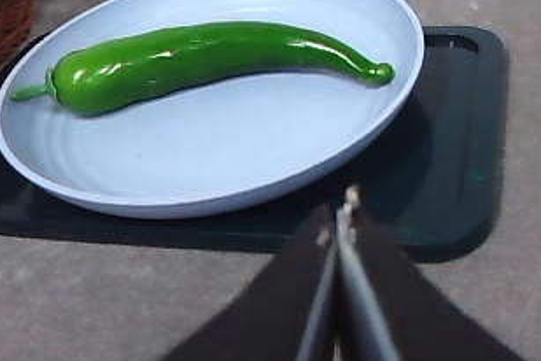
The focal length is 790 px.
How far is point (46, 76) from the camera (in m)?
0.378
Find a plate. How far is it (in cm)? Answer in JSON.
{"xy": [224, 146], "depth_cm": 35.5}
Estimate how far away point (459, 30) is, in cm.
41.8
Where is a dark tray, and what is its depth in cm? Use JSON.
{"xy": [431, 174], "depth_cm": 32.7}
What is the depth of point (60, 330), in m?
0.281
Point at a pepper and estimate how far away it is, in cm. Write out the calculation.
Location: (100, 77)
Opposite edges: (46, 80), (351, 48)
Size in pixels = √((351 − 46)² + (80 − 48)²) = 307 px
True size ≈ 14.5 cm
Depth = focal length × true size ÷ size in pixels = 790 × 14.5 ÷ 307 = 37.3 cm
